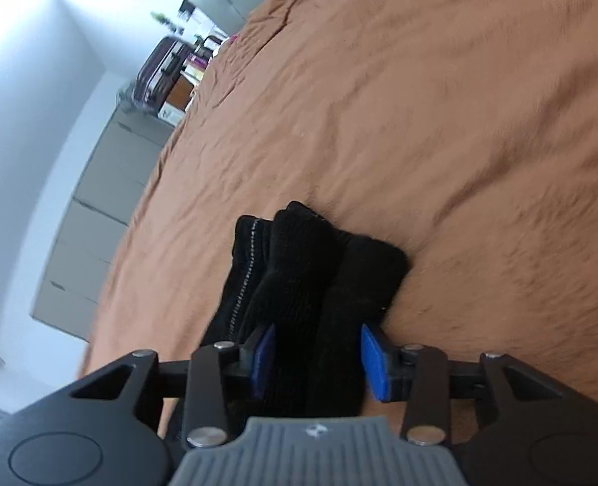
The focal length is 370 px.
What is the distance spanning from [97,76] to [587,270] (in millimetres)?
3590

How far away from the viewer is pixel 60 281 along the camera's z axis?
2.875 metres

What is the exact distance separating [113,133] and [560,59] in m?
3.455

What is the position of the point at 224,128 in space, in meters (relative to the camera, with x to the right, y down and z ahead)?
(-0.122, -0.185, 0.575)

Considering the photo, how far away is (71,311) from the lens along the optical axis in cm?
293.4

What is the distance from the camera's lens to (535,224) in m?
0.099

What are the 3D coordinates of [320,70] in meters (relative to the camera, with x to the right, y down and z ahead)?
(0.019, -0.161, 0.319)

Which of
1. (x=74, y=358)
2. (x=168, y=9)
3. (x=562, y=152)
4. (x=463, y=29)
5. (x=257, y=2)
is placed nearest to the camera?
(x=562, y=152)

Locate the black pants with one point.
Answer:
(313, 275)

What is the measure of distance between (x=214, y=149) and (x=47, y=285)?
3179 mm

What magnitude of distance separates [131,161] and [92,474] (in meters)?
3.408

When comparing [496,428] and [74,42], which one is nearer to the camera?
[496,428]

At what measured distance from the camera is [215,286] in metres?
0.323

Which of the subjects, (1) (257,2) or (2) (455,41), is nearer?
(2) (455,41)

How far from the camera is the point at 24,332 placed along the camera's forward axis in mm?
2749

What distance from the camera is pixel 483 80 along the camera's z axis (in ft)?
0.457

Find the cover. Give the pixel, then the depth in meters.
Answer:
(497, 130), 0.124 meters

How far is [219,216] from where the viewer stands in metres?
0.401

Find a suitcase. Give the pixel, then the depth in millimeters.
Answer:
[159,66], 1906 millimeters

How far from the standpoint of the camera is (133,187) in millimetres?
3061
